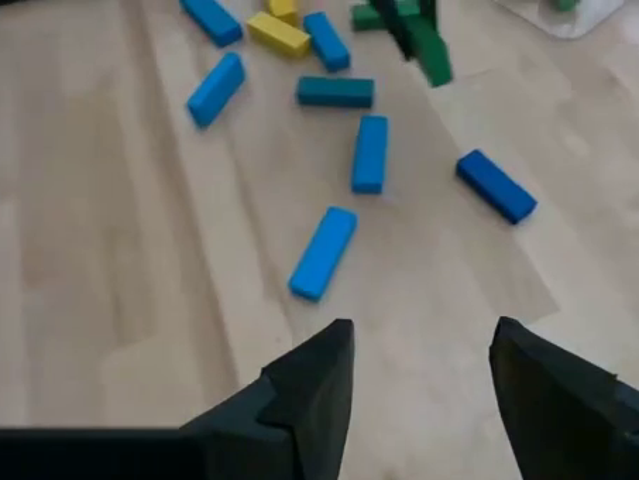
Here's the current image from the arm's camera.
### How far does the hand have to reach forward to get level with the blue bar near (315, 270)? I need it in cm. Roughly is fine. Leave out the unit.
22

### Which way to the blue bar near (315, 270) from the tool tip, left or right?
left

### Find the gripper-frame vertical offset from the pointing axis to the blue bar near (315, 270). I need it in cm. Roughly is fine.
7 down

